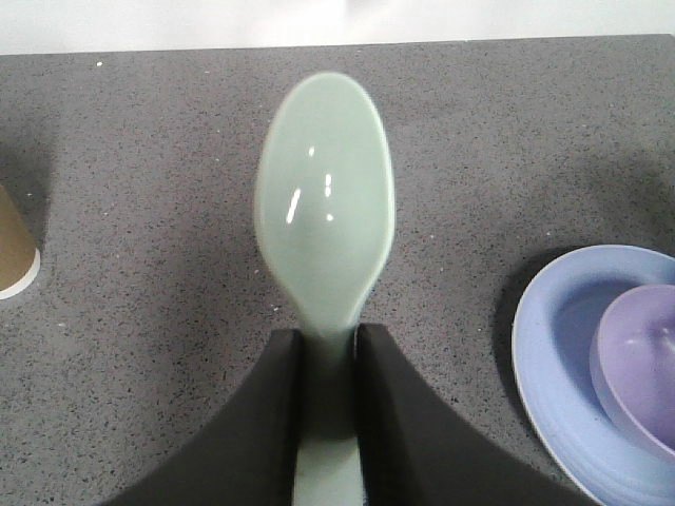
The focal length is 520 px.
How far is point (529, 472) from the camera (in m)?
0.07
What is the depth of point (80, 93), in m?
0.53
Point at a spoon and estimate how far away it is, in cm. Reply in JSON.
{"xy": [324, 185], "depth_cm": 12.2}
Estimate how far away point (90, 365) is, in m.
0.39
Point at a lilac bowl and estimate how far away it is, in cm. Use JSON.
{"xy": [634, 342], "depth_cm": 42.2}
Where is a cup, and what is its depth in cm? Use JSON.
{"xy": [19, 255], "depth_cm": 39.9}
